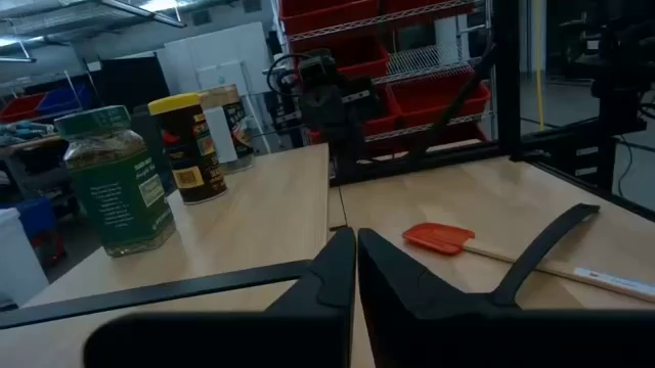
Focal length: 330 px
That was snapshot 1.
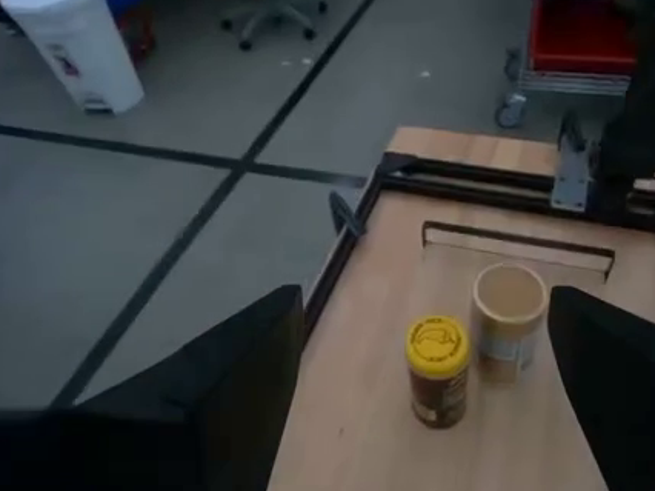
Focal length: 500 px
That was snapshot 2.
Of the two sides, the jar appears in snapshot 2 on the right.
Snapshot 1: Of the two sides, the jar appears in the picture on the left.
